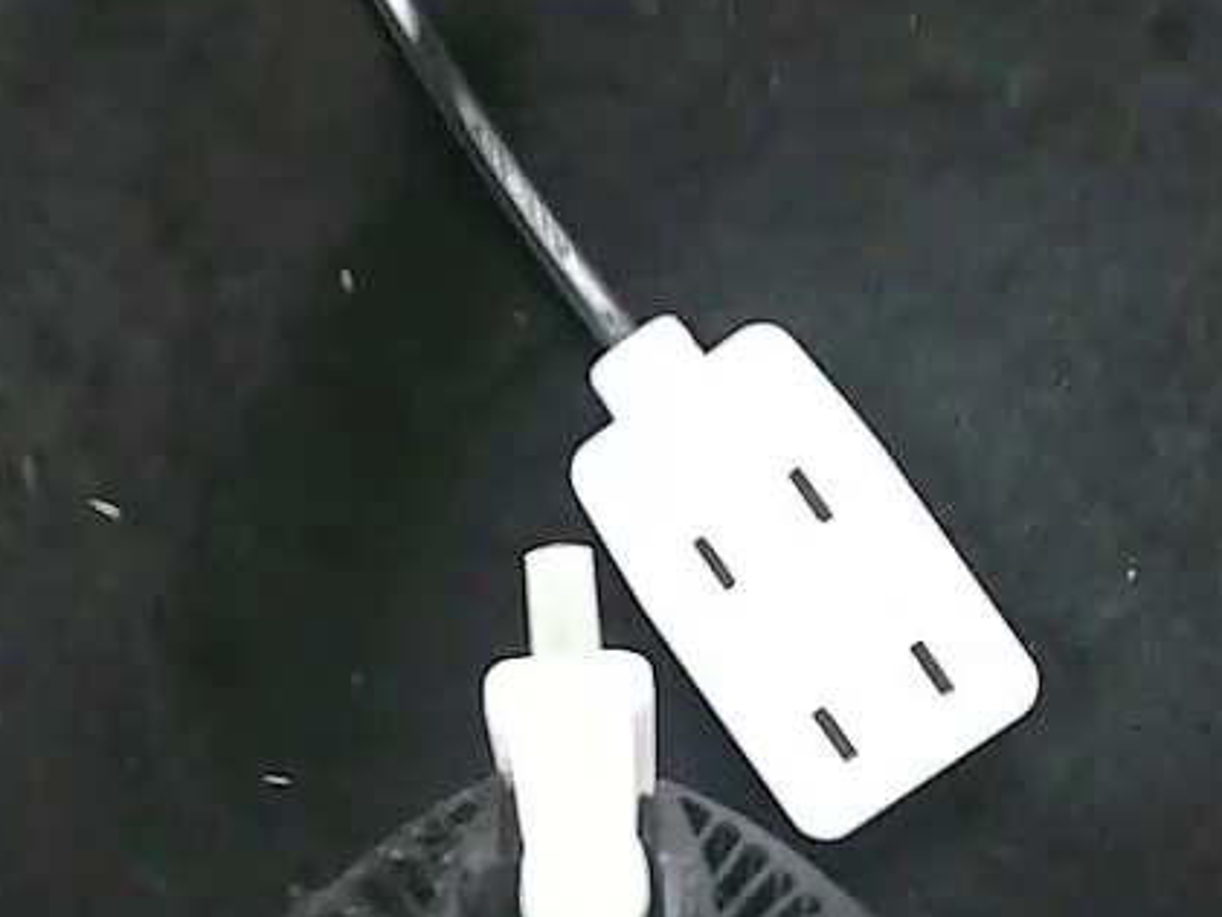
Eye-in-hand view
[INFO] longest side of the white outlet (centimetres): 6
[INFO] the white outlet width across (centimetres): 3
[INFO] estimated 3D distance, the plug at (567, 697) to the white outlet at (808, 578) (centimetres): 3
